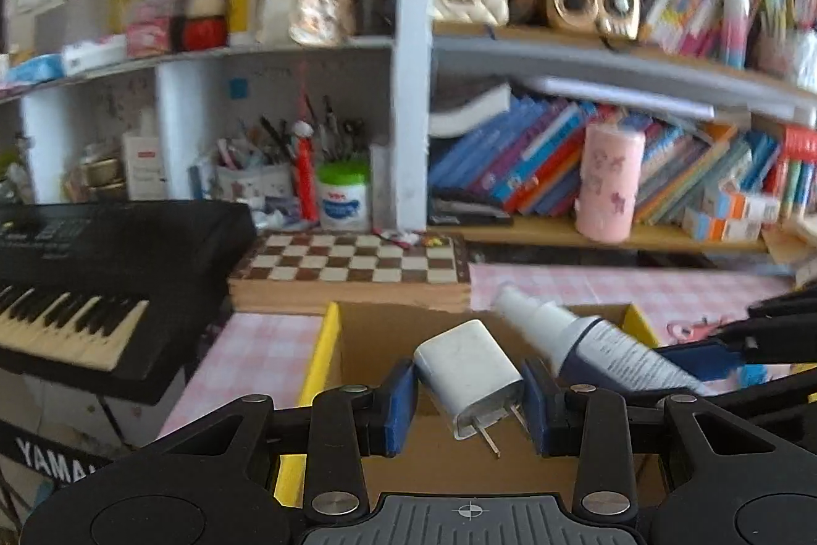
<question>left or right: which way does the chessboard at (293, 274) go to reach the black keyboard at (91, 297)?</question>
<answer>left</answer>
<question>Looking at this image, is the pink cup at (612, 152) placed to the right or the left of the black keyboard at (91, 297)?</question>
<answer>right</answer>
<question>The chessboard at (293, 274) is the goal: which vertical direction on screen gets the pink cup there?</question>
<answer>down</answer>
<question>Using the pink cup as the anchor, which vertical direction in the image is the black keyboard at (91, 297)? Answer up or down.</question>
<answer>down</answer>
